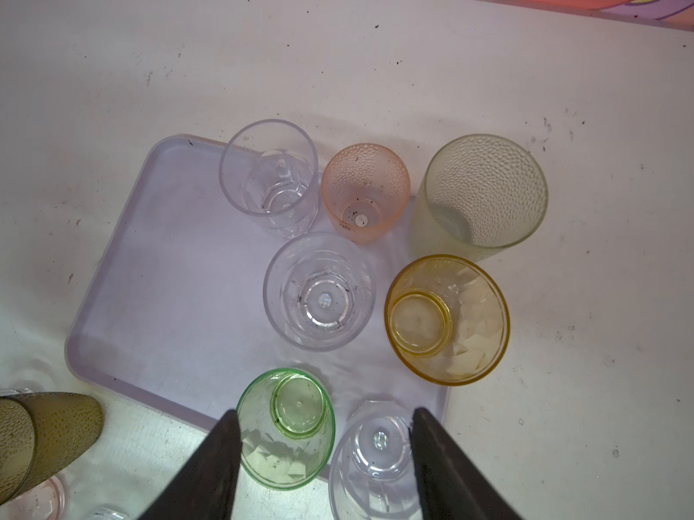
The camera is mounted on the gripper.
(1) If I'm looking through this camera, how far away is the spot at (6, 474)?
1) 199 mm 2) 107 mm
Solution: 1) 199 mm
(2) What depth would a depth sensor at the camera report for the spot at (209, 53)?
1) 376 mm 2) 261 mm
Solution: 1) 376 mm
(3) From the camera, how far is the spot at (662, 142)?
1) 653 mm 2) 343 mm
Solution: 2) 343 mm
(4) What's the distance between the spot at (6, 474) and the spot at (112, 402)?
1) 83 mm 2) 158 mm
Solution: 1) 83 mm
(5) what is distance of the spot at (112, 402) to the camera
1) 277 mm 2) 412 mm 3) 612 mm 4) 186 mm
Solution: 1) 277 mm
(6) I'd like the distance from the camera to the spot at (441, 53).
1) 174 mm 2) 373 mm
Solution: 2) 373 mm
